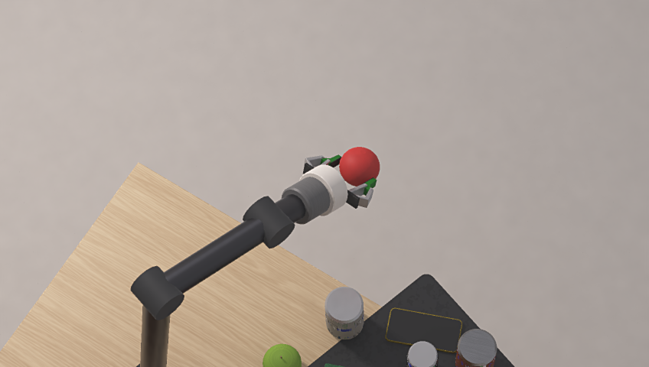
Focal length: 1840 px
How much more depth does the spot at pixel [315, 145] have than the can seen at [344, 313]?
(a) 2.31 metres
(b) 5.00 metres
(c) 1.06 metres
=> (c)
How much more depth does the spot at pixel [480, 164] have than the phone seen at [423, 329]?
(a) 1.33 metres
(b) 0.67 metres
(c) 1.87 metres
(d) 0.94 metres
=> (d)
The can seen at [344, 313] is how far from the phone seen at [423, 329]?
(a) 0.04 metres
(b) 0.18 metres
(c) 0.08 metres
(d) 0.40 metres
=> (b)
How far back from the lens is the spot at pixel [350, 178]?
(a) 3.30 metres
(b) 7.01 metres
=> (a)
